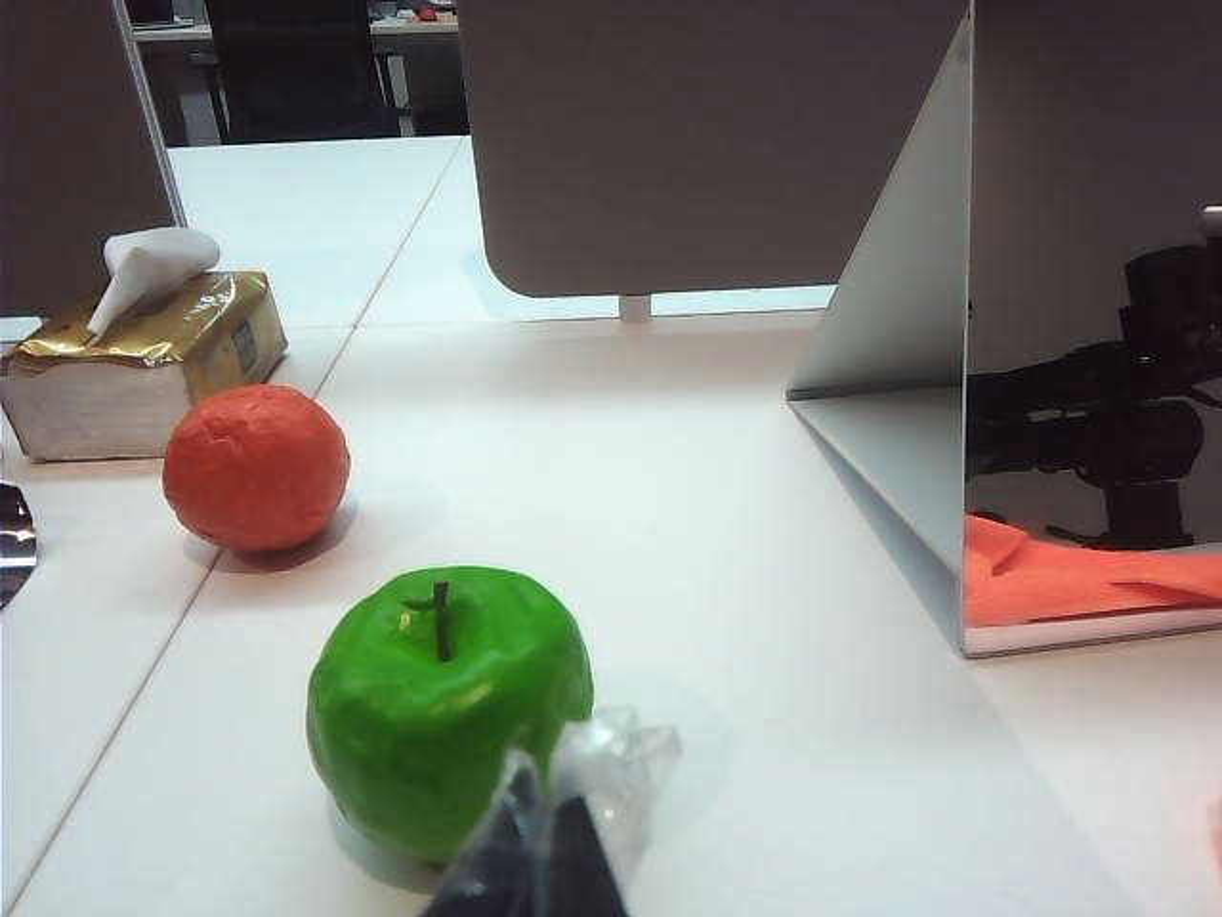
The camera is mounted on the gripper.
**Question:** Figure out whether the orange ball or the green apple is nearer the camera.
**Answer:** green apple

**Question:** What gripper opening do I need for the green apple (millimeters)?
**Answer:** 77

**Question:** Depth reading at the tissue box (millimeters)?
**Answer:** 435

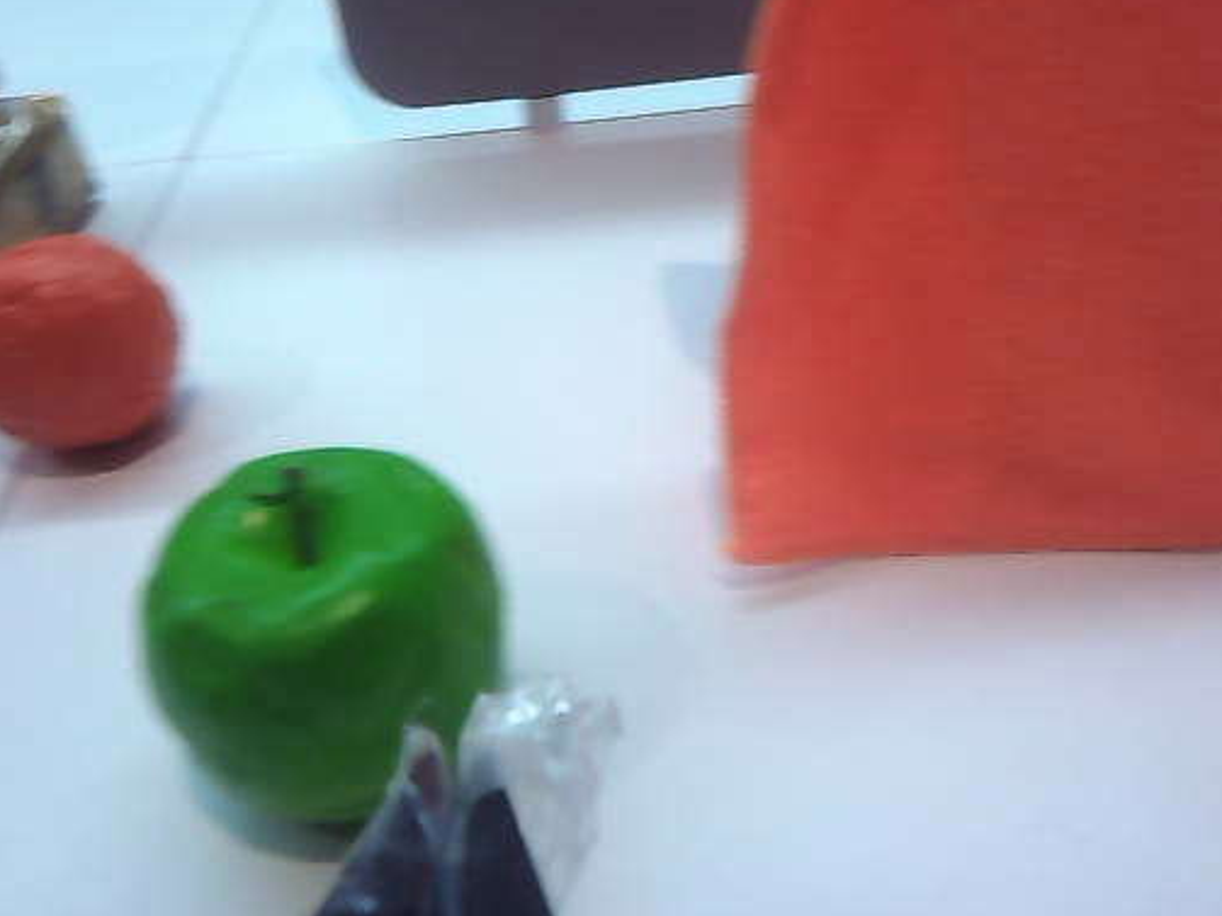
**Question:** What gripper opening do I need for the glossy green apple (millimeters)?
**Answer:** 76

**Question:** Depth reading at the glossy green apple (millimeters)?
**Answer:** 216

